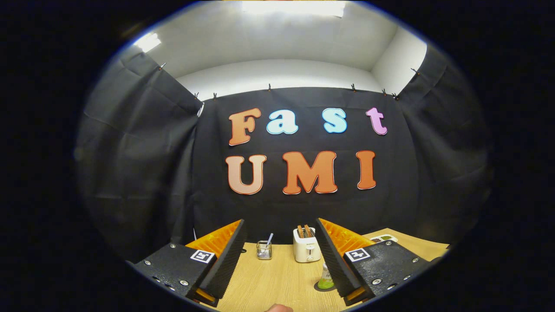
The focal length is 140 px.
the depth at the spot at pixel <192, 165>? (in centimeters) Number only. 88.5
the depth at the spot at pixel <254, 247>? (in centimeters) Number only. 66.1
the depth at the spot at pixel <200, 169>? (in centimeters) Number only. 88.0
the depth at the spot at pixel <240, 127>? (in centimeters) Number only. 95.2
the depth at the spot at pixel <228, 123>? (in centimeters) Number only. 97.3
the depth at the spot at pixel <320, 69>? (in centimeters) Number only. 174.5
